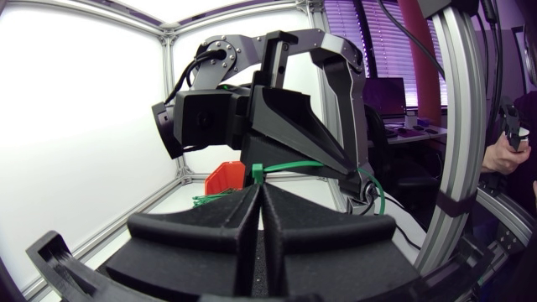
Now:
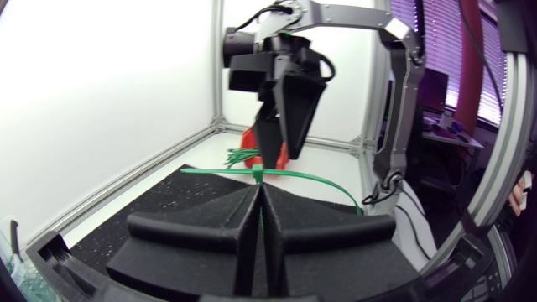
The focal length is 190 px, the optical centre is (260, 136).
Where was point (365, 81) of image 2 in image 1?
[318, 106]
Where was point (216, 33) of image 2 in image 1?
[169, 84]
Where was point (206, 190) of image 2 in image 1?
hidden
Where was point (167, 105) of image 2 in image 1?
[130, 160]
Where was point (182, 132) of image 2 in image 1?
[149, 187]
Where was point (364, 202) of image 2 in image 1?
hidden
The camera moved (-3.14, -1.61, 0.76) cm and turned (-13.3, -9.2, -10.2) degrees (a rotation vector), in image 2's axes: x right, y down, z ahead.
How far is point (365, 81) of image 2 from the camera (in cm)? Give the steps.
In image 1: (318, 106)
Lens distortion: too large to triangulate
Estimated depth ~ 66.9 cm
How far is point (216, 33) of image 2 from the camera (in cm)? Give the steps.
In image 1: (169, 84)
Lens distortion: too large to triangulate
Estimated depth ~ 79.8 cm
